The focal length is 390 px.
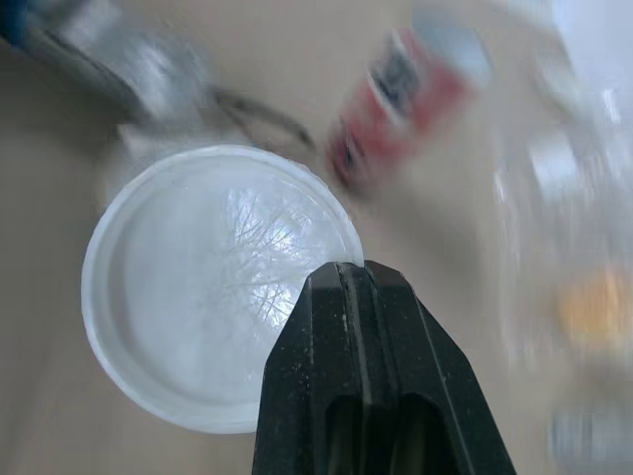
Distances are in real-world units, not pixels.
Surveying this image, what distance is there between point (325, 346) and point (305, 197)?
0.179 feet

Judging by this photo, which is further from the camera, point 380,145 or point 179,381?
point 380,145

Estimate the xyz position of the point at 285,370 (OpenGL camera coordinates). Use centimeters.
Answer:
(-0.5, -2.1, -6.2)

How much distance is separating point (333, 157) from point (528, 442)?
0.305m

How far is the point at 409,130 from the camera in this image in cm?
28.9

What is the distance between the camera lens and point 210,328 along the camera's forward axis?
0.365 ft

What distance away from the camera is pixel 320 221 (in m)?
0.110

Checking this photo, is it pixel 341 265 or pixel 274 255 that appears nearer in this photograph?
pixel 341 265

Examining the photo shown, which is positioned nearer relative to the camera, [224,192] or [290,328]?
[290,328]

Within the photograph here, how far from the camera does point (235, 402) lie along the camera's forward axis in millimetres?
107

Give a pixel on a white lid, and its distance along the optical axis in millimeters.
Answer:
(211, 288), 113 millimeters

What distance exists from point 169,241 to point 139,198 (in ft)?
0.046

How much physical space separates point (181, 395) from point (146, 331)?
0.064ft

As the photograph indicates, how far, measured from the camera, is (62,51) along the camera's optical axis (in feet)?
0.806

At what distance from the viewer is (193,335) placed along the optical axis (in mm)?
110

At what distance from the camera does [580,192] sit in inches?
17.49

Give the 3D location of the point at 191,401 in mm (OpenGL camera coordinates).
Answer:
(-34, -44, -105)

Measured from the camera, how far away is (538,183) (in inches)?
18.59
